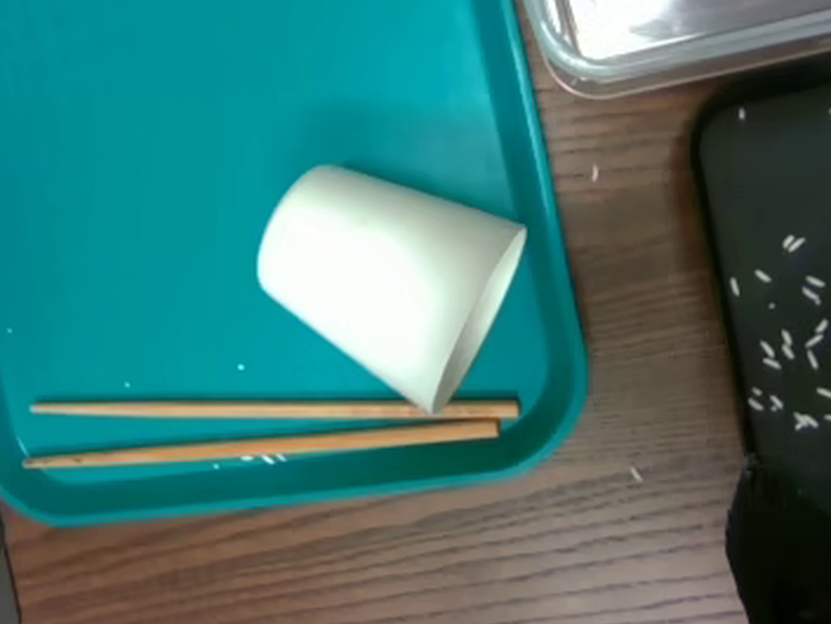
the white cup estimated length (inches) = 4
depth reading for the chopstick at (469, 429) (inches) = 13
distance from the chopstick at (469, 429) to the white cup at (384, 262) (inches) = 4
depth to the white cup (inches) = 11
